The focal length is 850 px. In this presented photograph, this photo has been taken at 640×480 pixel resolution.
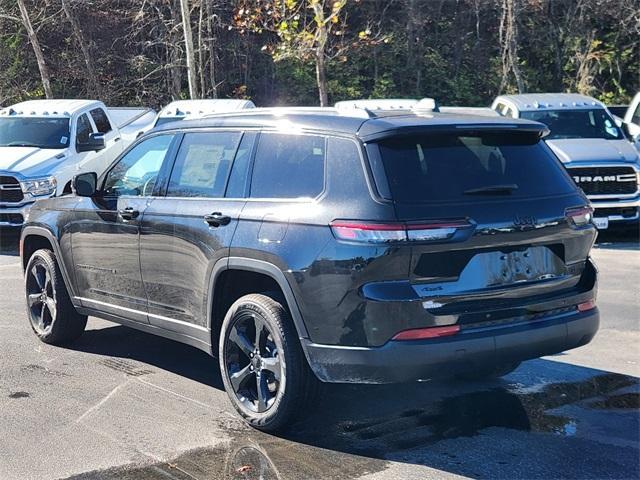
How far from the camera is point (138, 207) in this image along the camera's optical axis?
19.4ft

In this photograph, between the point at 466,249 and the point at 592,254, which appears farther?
the point at 592,254

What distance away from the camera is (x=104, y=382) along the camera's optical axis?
5926 mm

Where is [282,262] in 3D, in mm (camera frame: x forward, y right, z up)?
(4676, -207, -124)

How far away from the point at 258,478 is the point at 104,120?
1251 centimetres

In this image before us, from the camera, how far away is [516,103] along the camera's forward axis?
13992mm

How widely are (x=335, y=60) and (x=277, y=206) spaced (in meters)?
19.6

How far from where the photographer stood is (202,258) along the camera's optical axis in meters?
5.29

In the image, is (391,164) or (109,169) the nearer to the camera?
(391,164)

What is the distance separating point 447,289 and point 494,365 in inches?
20.8

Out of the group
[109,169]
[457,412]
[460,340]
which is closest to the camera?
[460,340]

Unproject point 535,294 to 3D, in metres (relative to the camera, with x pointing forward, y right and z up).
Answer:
(4.73, 1.20, -0.30)

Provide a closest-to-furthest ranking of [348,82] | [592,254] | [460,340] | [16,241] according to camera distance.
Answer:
1. [460,340]
2. [592,254]
3. [16,241]
4. [348,82]

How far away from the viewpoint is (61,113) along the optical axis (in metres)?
14.6

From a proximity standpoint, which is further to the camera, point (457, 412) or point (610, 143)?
point (610, 143)

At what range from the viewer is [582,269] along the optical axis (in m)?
5.05

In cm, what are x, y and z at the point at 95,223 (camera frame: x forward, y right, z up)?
(629, -167, 12)

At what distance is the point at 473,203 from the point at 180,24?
1976 centimetres

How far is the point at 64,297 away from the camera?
6.85 meters

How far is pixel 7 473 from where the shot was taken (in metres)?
4.34

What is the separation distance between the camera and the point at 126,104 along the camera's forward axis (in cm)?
2595

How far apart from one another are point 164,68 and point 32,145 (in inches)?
427

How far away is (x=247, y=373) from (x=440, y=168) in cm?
168
